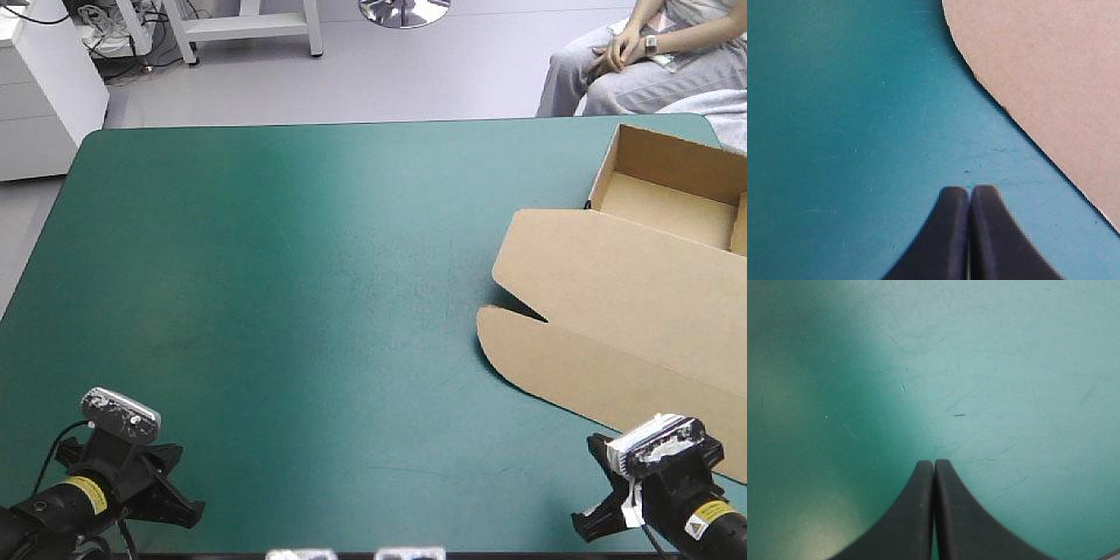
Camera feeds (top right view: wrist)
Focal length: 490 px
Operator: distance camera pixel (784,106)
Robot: 27.1 centimetres
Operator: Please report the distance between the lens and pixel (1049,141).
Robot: 26.0 centimetres
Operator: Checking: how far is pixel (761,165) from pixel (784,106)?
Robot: 3.5 centimetres
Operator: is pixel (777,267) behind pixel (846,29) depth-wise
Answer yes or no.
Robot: No
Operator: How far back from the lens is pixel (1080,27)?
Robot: 29.2 centimetres
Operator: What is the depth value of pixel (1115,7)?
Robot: 30.0 centimetres
